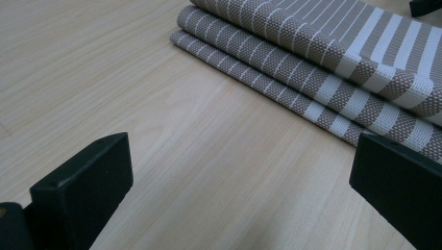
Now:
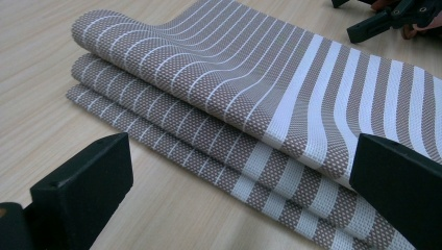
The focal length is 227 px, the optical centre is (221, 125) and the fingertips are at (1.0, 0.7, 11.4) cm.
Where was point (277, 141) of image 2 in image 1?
[353, 62]
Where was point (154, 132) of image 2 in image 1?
[241, 66]
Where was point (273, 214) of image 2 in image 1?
[339, 131]
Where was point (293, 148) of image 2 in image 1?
[366, 67]
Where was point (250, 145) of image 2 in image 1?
[324, 75]
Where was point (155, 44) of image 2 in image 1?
out of view
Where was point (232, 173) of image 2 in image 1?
[306, 98]
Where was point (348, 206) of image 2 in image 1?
[408, 124]
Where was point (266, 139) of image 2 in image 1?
[343, 61]
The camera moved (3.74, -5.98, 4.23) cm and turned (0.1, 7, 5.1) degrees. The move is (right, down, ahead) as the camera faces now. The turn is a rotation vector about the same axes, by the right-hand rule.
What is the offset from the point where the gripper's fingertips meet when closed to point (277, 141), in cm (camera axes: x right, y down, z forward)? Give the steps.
Match in image 1: (353, 62)
Lens distortion: small
Without the rotation = (353, 62) rotated by (-0.1, -7, -5.1) degrees = (313, 56)
Shift in y = 56 - 141 = -85 px
Pixels from centre = 56 - 125 = -69 px
Depth = (focal length × move down - pixels from centre × move ahead) / shift = (227 × (-5.98) - (-69) × 4.23) / (-85) = (-1357.46 - (-291.87)) / (-85) = -1065.59 / (-85) = 12.5 cm
Right of the camera = (x - centre x) × depth / focal length = (277 - 221) × 12.5 / 227 = 3.1 cm
Down from the camera = (y - centre y) × depth / focal length = (141 - 125) × 12.5 / 227 = 0.9 cm
From the fingertips = (right, down, depth) - fingertips = (3.1, 0.9, 12.5) - (1.0, 0.7, 11.4) = (2.1, 0.2, 1.1) cm
Would the fingertips close on that exact spot? maybe
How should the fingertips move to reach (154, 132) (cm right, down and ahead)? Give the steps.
Match in image 1: (241, 66)
Lens distortion: small
Without the rotation = (241, 66) rotated by (-0.1, -7, -5.1) degrees = (208, 66)
Shift in y = 66 - 132 = -66 px
Pixels from centre = 66 - 125 = -59 px
Depth = (focal length × move down - pixels from centre × move ahead) / shift = (227 × (-5.98) - (-59) × 4.23) / (-66) = (-1357.46 - (-249.57)) / (-66) = -1107.89 / (-66) = 16.8 cm
Right of the camera = (x - centre x) × depth / focal length = (154 - 221) × 16.8 / 227 = -5.0 cm
Down from the camera = (y - centre y) × depth / focal length = (132 - 125) × 16.8 / 227 = 0.5 cm
From the fingertips = (right, down, depth) - fingertips = (-5.0, 0.5, 16.8) - (1.0, 0.7, 11.4) = (-6.0, -0.2, 5.4) cm
Would the fingertips close on that exact spot? no
